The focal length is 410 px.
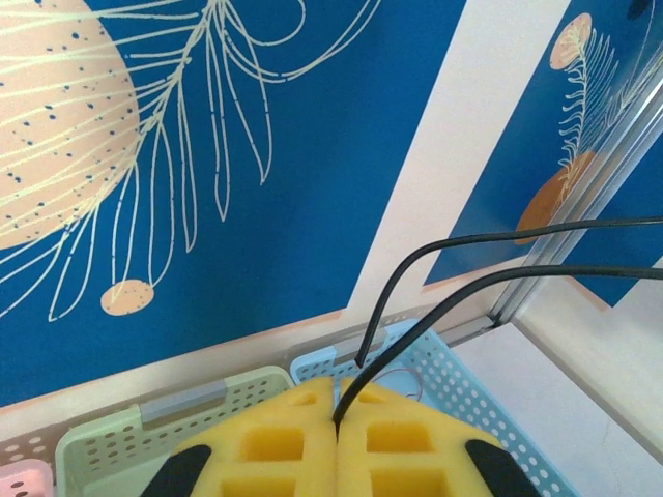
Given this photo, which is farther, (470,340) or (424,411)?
(470,340)

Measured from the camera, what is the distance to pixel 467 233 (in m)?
0.510

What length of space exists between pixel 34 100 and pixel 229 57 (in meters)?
0.097

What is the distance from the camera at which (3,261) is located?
0.230 meters

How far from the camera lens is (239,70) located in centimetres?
23.2

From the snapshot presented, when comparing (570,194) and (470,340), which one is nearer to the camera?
(570,194)

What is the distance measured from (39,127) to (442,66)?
0.268 metres

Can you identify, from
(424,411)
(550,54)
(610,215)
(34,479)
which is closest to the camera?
(424,411)

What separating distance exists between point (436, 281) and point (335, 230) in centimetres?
23.6

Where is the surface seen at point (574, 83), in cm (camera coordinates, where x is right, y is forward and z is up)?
(25.3, 42.1, 17.2)

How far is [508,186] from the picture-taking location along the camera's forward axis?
487 millimetres

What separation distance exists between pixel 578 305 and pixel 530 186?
0.264 meters

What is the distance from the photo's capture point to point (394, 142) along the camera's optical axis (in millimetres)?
336

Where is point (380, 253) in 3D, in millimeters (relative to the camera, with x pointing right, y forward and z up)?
(51, 433, -6)

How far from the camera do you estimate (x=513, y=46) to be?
1.106 ft

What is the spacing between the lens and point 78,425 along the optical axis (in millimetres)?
351

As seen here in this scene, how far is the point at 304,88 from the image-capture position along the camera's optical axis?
26.1 centimetres

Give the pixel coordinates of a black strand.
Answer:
(384, 295)
